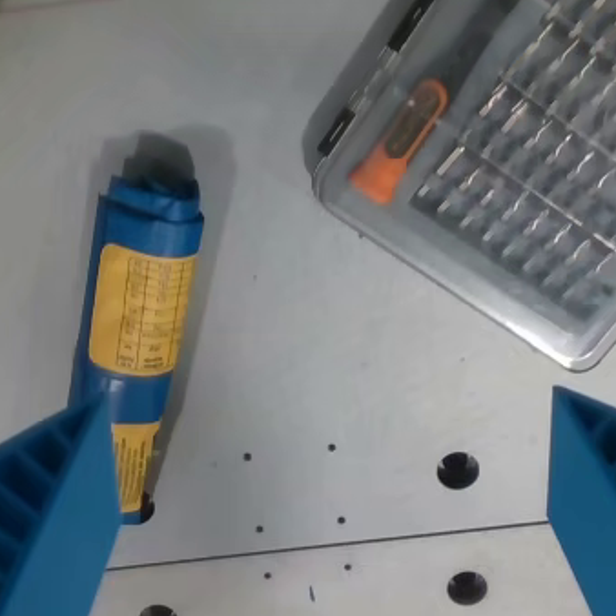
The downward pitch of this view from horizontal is 69°.
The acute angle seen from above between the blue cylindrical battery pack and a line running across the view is 77°.
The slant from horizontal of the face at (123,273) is 22°.
